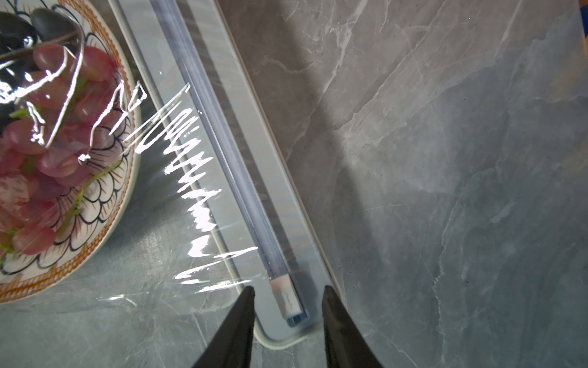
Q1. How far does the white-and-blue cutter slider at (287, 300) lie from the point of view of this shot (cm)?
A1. It's about 11.1cm away.

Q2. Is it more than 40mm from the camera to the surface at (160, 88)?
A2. Yes.

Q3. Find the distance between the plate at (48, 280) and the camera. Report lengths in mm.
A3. It's 129mm away.

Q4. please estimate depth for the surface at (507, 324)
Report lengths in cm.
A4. Its depth is about 18.7cm.

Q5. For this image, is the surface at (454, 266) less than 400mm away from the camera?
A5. Yes.

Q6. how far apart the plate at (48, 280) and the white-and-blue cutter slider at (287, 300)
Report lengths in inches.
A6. It's about 5.9in.

